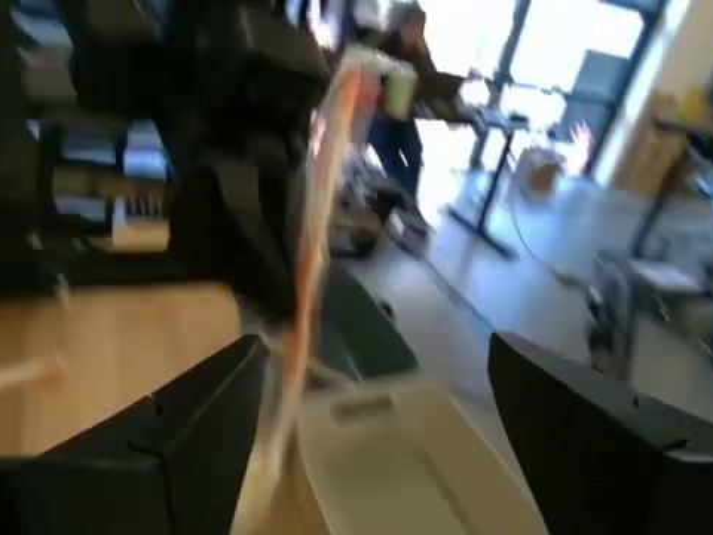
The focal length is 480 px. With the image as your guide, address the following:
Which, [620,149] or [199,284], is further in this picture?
[620,149]

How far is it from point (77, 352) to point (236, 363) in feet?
1.559

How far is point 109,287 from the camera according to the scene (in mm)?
582

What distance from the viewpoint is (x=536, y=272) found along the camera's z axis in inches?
117.72

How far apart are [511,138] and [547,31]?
1669 mm

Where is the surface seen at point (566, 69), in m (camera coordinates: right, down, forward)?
(1.869, -1.770, 4.320)

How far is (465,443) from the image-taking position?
1.285 ft

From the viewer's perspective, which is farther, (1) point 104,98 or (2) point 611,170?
(2) point 611,170

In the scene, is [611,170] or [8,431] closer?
[8,431]

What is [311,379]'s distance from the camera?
0.501 metres

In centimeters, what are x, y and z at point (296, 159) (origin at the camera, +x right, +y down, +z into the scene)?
(-3.1, -5.4, 24.1)

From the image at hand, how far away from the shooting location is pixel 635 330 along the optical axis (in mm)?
1746

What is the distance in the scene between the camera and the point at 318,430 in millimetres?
391

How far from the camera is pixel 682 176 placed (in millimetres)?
2962

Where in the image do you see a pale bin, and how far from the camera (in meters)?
(397, 461), 0.434 meters

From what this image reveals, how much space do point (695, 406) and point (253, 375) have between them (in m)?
2.574

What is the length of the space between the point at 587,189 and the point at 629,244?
141.5 centimetres

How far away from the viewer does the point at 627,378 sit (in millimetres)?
1657
